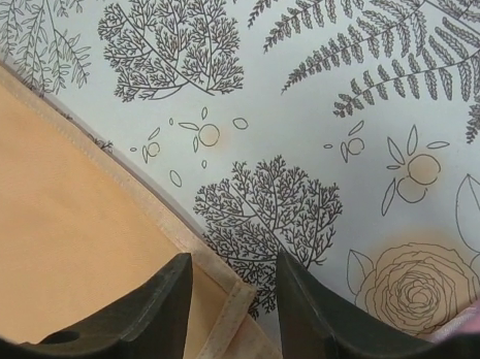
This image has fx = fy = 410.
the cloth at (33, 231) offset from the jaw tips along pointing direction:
3.3 cm
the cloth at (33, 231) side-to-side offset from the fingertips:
left by 9.4 cm
